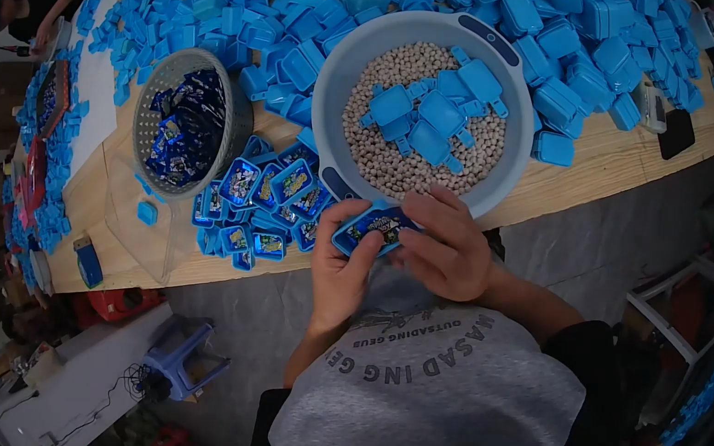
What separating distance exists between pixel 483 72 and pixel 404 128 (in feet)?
0.422

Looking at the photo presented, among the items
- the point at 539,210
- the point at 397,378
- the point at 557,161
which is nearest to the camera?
the point at 397,378

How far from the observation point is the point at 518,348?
18.3 centimetres

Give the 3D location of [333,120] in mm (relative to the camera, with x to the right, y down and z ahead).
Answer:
(-28, -128, 339)

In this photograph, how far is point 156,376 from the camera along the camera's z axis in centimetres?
114.5

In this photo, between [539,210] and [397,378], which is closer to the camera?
[397,378]

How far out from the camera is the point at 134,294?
1.414 meters

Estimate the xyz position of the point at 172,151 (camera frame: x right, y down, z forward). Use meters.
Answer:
(-0.313, -0.120, 0.397)

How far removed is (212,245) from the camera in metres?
0.466

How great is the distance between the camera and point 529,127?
265 millimetres

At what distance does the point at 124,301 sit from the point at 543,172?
2.141 m

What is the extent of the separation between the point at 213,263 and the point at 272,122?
0.291 m

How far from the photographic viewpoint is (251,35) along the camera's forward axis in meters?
0.351

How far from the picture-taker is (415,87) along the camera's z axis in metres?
0.317

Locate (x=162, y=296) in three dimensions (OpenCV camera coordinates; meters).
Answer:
(-1.489, 0.585, 1.762)

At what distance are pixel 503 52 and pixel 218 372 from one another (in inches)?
86.08

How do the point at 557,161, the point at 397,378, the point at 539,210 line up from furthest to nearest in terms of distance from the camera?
the point at 539,210, the point at 557,161, the point at 397,378

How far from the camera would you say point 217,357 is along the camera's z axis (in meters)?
1.721

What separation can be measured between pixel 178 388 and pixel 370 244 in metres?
1.706

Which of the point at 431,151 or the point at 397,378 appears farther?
the point at 431,151

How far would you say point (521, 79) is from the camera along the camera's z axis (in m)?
0.256

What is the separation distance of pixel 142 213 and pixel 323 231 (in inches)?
21.18
